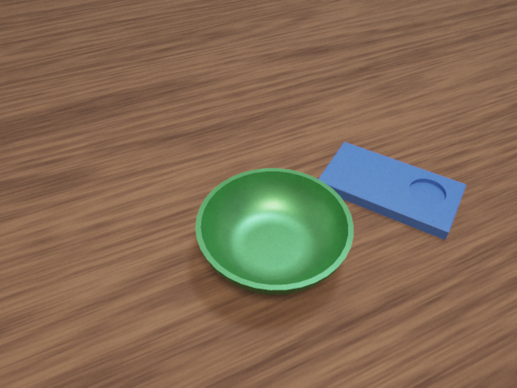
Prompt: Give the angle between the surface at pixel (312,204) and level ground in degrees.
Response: 52°

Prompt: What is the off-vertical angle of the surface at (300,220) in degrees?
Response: 67°

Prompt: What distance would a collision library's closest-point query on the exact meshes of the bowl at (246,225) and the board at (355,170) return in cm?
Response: 2.2 centimetres

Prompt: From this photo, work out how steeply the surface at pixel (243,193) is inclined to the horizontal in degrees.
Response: 58°

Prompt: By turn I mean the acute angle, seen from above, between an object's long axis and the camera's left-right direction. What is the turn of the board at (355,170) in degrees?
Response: 30°

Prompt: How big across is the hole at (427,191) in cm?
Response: 2.4 centimetres

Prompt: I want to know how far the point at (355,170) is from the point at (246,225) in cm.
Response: 8.9 centimetres

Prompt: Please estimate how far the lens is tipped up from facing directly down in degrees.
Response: 44°

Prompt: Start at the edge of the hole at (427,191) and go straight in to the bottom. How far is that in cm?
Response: 0.4 centimetres

